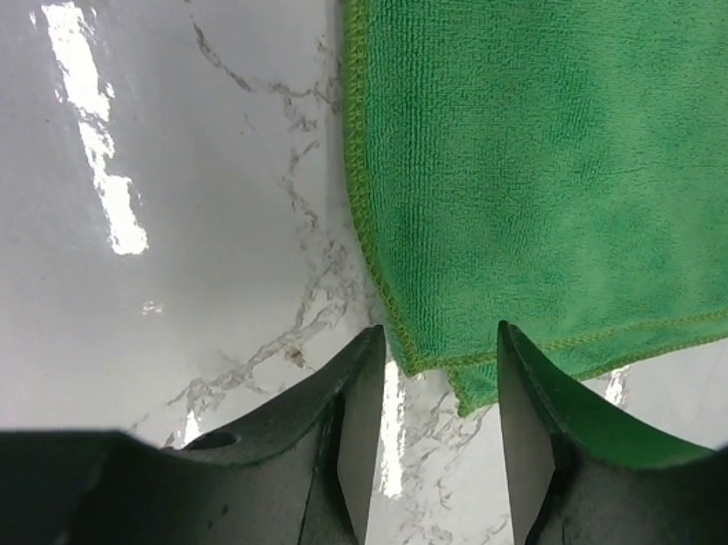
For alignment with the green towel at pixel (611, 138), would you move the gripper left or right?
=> right
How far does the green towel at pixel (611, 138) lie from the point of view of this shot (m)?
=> ~0.164 metres
